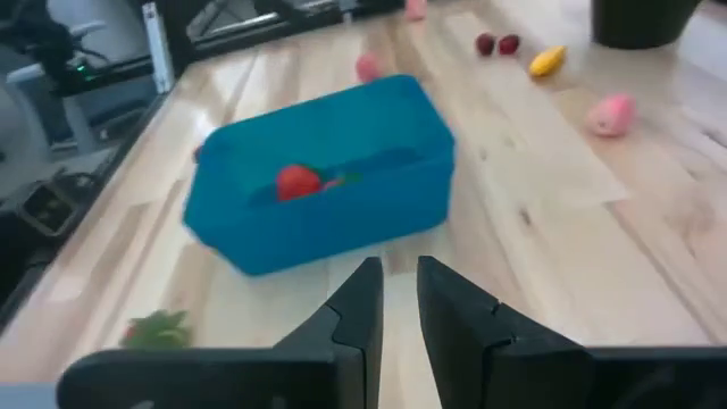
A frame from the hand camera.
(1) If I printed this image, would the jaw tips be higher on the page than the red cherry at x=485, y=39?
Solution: no
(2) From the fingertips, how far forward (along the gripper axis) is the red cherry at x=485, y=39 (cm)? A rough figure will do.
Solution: 38 centimeters
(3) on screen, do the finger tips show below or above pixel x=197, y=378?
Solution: above
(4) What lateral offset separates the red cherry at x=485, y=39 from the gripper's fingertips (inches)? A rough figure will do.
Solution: right by 5 inches
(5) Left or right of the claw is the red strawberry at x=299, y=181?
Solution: left
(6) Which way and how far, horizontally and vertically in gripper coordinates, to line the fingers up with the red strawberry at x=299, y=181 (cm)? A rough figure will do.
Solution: left by 6 centimeters; down by 3 centimeters
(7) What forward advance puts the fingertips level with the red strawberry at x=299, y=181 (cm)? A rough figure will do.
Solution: 19 centimeters
